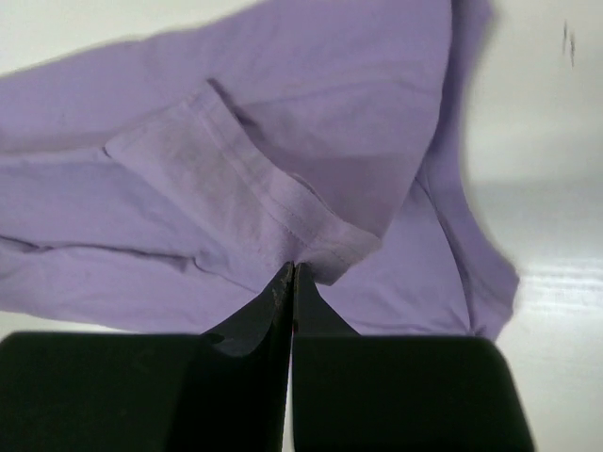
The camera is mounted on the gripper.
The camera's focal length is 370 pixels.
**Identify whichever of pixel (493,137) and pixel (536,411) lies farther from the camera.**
Pixel (536,411)

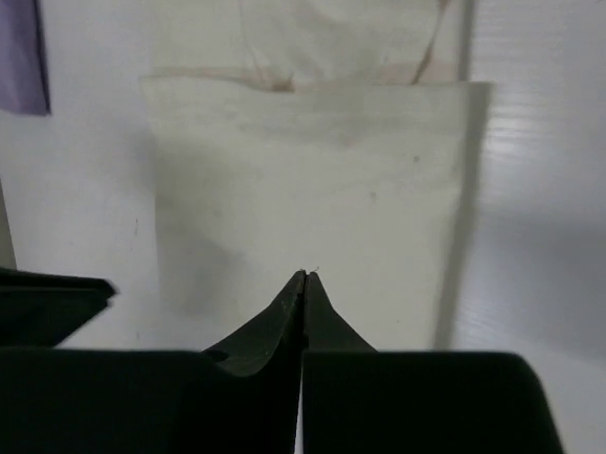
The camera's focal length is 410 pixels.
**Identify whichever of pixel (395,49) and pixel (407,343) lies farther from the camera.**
Pixel (407,343)

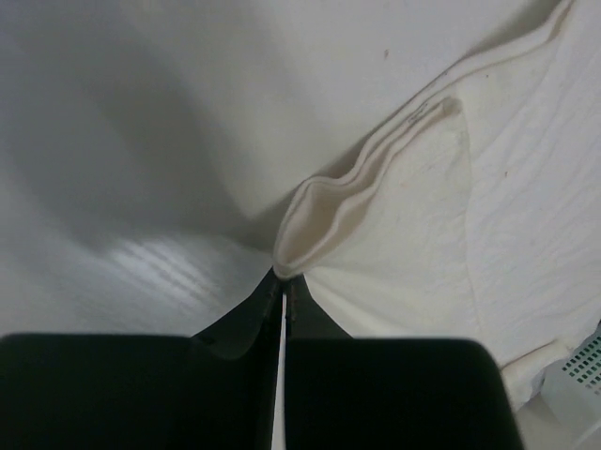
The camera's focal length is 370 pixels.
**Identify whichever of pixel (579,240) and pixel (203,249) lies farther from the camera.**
Pixel (579,240)

